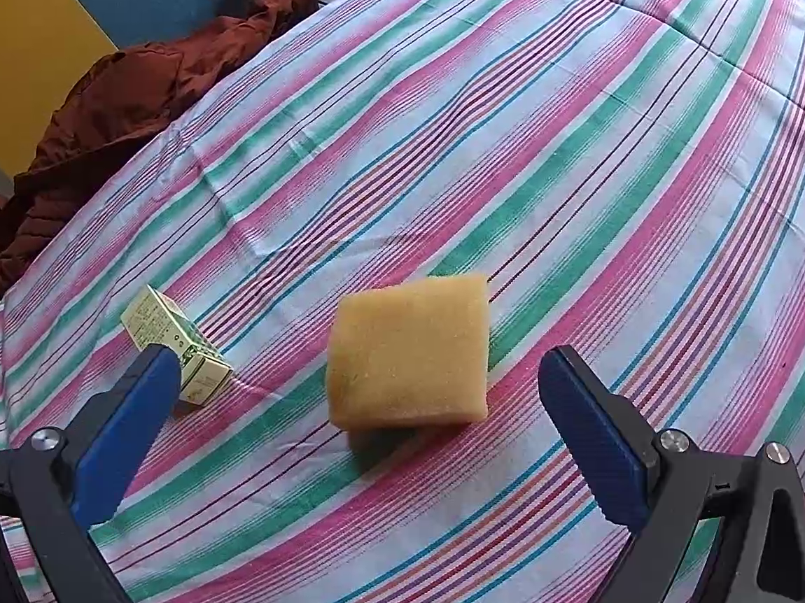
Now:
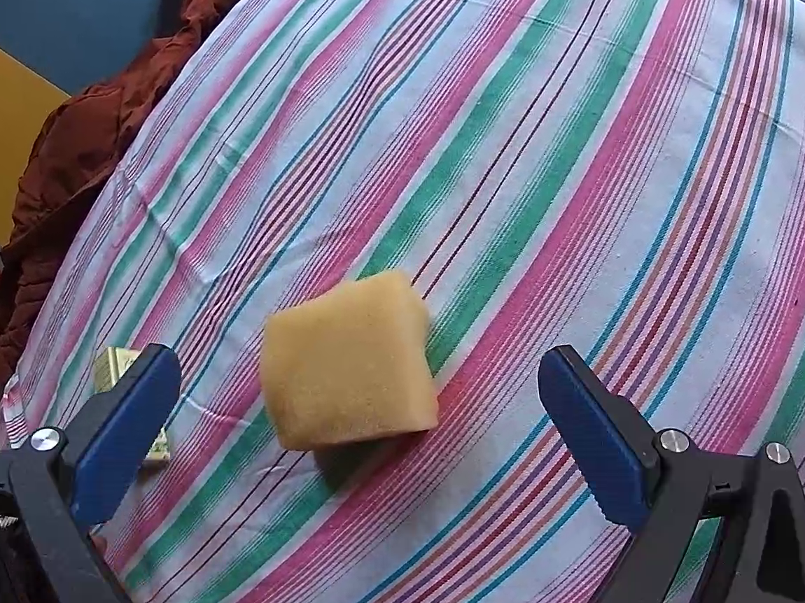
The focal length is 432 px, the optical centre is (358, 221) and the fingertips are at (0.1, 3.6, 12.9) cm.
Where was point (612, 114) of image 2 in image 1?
[663, 189]
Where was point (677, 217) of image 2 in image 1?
[701, 281]
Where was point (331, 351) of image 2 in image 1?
[412, 332]
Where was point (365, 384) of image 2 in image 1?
[437, 369]
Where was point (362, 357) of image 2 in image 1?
[441, 343]
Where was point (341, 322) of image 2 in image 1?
[425, 308]
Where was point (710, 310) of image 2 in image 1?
[717, 359]
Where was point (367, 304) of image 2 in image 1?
[451, 297]
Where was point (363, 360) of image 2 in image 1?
[441, 347]
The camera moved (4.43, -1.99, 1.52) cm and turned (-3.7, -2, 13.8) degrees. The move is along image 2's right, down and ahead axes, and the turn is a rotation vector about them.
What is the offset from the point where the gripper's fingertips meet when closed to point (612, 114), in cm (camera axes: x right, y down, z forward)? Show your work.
In image 1: (663, 189)
Lens distortion: too large to triangulate
Depth by eye ≈ 16.0 cm
Right of the camera ≈ 11.1 cm
Down from the camera ≈ -4.7 cm
From the fingertips = (right, down, depth) - fingertips = (11.1, -4.7, 16.0) - (0.1, 3.6, 12.9) = (11.0, -8.3, 3.1) cm
Would the fingertips close on that exact spot? no
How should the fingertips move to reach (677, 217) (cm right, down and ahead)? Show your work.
In image 1: (701, 281)
Lens distortion: too large to triangulate
Depth by eye ≈ 13.3 cm
Right of the camera ≈ 12.3 cm
Down from the camera ≈ -0.2 cm
From the fingertips = (right, down, depth) - fingertips = (12.3, -0.2, 13.3) - (0.1, 3.6, 12.9) = (12.2, -3.8, 0.4) cm
Would the fingertips close on that exact spot? no
